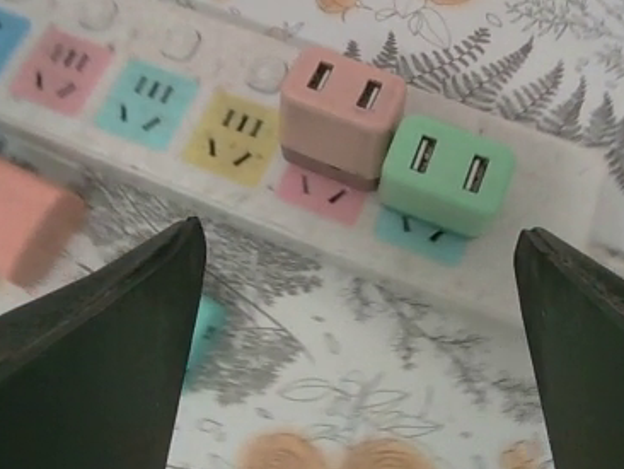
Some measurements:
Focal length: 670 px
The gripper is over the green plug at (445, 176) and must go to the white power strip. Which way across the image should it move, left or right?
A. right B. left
A
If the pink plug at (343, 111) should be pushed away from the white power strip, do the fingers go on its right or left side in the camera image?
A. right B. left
A
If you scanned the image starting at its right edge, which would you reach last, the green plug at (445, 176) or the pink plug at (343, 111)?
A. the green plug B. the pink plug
B
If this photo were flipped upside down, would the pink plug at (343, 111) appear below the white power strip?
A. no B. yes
B
